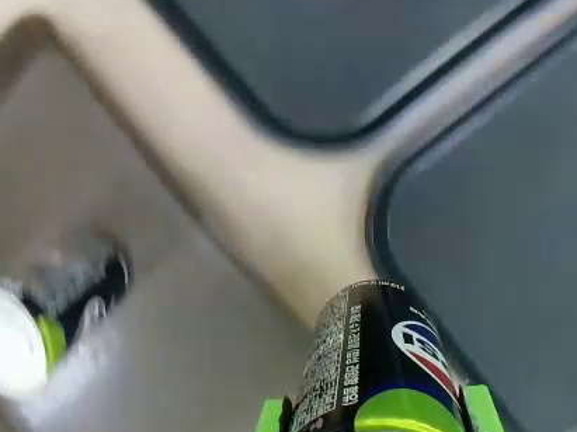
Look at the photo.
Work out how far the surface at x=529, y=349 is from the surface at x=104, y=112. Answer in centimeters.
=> 32.3
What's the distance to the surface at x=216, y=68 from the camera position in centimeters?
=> 29.2
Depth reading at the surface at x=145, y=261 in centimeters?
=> 32.2
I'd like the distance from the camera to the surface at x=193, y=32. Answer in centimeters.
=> 28.9
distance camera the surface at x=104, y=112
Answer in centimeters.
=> 30.5
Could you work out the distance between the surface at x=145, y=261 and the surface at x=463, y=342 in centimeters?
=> 21.7
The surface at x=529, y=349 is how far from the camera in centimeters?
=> 31.5
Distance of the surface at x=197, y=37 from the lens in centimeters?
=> 29.0
